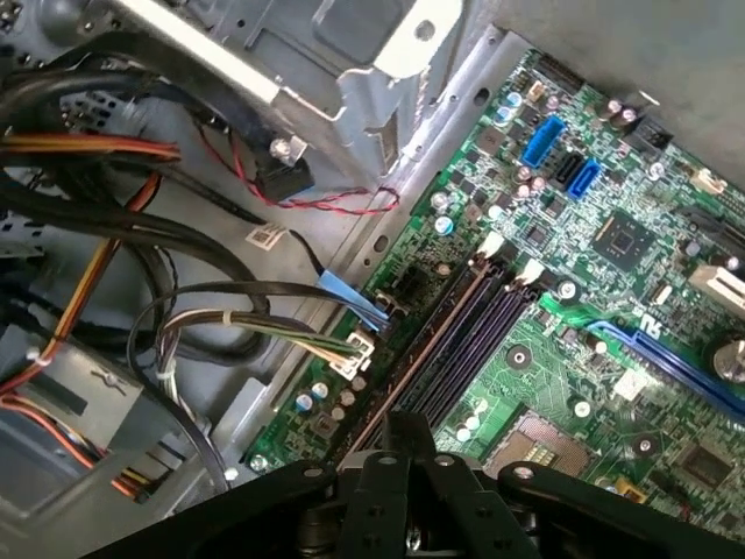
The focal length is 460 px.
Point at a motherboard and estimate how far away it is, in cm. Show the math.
Position in the image: (560, 285)
Edges: (499, 469), (556, 61)
Apparent size = sqrt((556 - 499)^2 + (469 - 61)^2) = 412 px
Actual size ≈ 19.2 cm
Distance from the camera = focal length * actual size / apparent size = 460 * 19.2 / 412 = 21.4 cm
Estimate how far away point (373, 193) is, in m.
0.225
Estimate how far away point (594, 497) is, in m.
0.096
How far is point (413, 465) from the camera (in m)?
0.117
